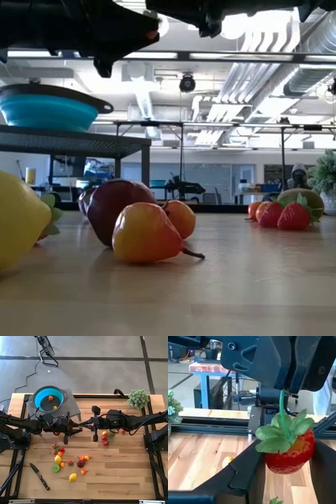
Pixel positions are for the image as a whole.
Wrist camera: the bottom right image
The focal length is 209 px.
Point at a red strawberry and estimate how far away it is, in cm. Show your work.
Location: (289, 453)
Edge pixels: (272, 420), (305, 463)
Span in the image = √((305 − 272)² + (463 − 420)²) = 54 px
Physical span ≈ 2.7 cm
Depth = focal length × physical span ÷ span in the image = 209 × 2.7 ÷ 54 = 10.5 cm
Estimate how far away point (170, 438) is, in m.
0.593
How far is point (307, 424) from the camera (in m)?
0.102
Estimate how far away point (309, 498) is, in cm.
41.3
